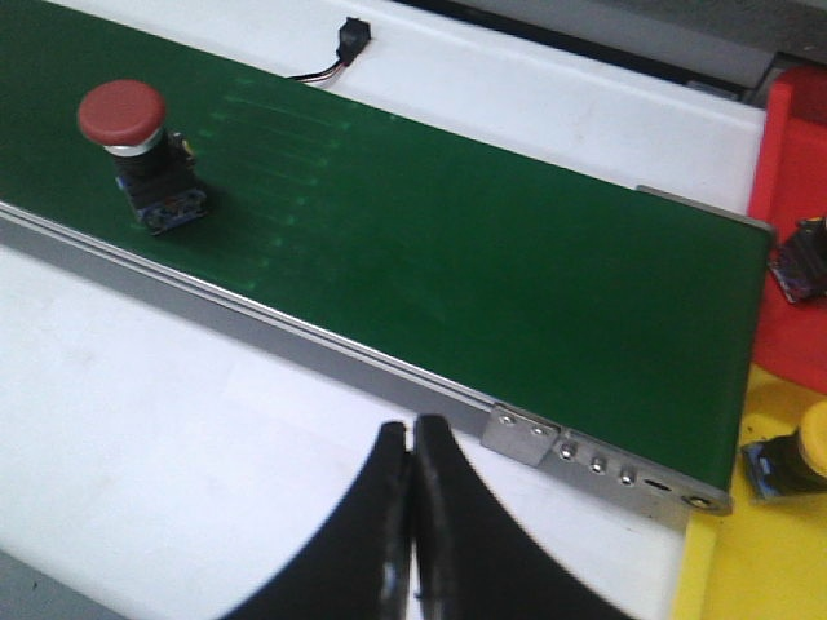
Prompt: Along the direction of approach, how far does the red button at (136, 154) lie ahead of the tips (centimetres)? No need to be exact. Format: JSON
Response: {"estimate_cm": 21}

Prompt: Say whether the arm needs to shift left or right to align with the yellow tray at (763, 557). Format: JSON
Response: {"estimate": "right"}

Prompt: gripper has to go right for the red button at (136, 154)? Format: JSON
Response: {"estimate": false}

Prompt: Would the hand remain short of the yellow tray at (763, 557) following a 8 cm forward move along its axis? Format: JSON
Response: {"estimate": true}

